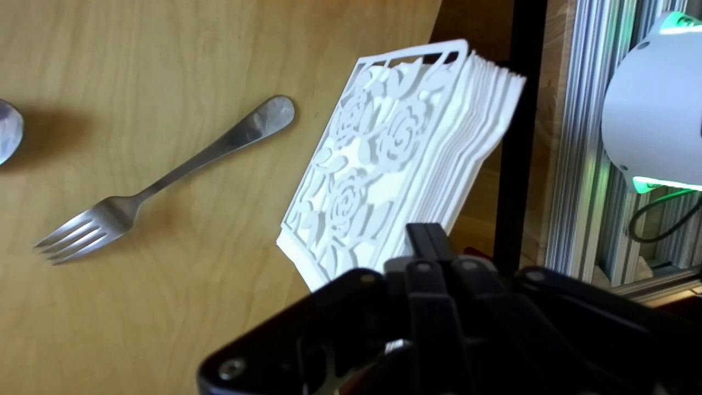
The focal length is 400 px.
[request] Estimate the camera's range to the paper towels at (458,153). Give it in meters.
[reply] It's 0.194 m away.
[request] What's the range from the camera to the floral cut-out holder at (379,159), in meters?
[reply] It's 0.237 m away.
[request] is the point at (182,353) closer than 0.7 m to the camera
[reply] yes
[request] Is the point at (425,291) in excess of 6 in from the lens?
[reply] no
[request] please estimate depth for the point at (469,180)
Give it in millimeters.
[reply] That's 196 mm.
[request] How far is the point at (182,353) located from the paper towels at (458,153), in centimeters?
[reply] About 29.3 cm, straight-line.
